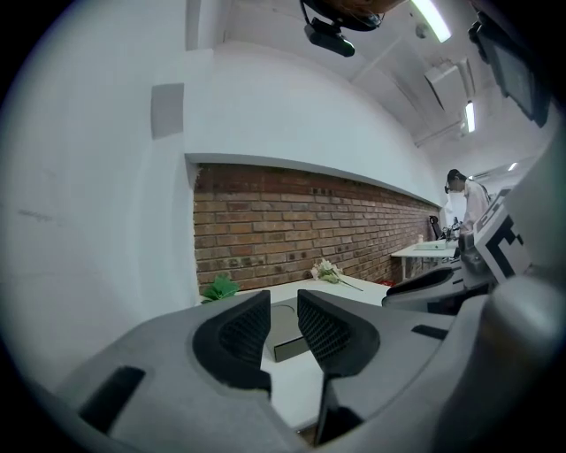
The surface at (x=312, y=264) sits 805 mm from the camera.
The distance from the camera to the brick wall located at (x=291, y=221) comes out to 793 mm.
The range from the camera to the surface at (x=187, y=154) is 490 mm.
The estimated depth of the surface at (x=212, y=119) from the camera is 526 mm.
The camera is separated from the surface at (x=325, y=316) by 72 mm.
The surface at (x=197, y=151) sits 501 mm from the camera.
Measured from the camera, the surface at (x=320, y=326) is 75 mm away.
